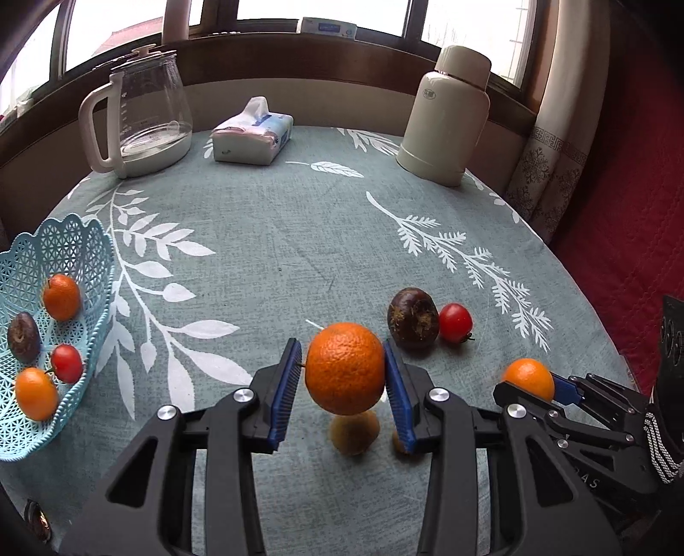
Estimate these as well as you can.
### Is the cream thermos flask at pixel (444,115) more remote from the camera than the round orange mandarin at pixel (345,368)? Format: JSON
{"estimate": true}

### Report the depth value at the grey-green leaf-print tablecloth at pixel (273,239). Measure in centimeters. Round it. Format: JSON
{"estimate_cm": 23}

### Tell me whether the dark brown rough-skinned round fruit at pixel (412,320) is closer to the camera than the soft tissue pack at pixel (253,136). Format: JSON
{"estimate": true}

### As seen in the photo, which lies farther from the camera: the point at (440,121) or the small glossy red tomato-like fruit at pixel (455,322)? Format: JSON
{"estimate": "point at (440,121)"}

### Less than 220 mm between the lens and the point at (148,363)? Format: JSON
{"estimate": true}

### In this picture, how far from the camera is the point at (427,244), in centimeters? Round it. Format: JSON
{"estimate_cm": 26}

